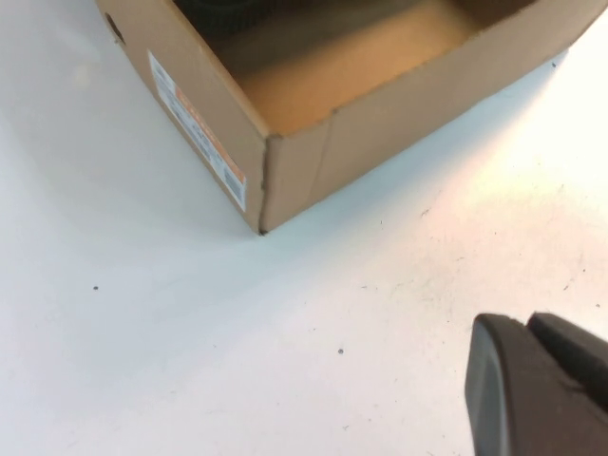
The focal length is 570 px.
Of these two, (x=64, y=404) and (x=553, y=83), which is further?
(x=553, y=83)

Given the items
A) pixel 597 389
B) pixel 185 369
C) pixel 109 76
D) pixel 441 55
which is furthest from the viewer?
pixel 109 76

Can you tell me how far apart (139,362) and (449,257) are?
0.21m

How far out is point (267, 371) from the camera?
0.35 metres

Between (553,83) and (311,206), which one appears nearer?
(311,206)

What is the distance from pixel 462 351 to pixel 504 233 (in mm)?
94

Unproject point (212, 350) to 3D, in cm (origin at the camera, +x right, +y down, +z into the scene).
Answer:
(-5.4, 6.7, 35.1)

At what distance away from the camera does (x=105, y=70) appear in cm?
41.3

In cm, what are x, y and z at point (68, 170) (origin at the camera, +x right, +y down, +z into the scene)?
(-15.2, -4.6, 38.2)

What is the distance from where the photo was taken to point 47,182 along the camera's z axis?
0.38 metres

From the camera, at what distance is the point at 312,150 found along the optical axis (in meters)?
0.29

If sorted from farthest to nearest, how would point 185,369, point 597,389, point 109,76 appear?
point 109,76, point 185,369, point 597,389

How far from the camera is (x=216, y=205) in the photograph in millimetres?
386

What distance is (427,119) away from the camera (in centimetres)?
38.6

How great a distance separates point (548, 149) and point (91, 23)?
13.93 inches

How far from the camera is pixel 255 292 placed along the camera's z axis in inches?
14.47

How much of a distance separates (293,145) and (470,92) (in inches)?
7.18

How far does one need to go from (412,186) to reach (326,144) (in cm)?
13.1

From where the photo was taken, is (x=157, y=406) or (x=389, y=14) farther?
(x=389, y=14)

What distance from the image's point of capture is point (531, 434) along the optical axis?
0.07m

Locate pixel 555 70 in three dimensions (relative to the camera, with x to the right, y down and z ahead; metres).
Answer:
(0.207, -0.138, 0.473)

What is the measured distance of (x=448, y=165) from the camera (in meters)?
0.42

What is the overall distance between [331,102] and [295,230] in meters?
0.10
